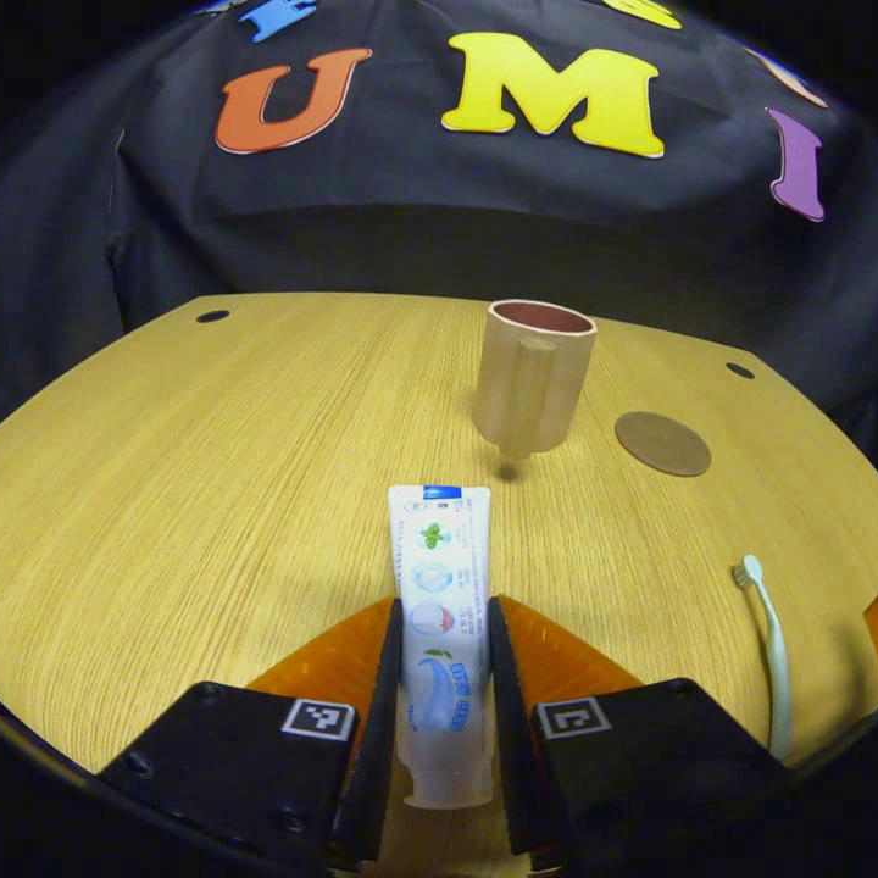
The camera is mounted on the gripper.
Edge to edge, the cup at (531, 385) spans 65 mm.
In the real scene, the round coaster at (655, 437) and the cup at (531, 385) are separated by 158 mm, point to point.
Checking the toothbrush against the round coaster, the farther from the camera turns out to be the round coaster.
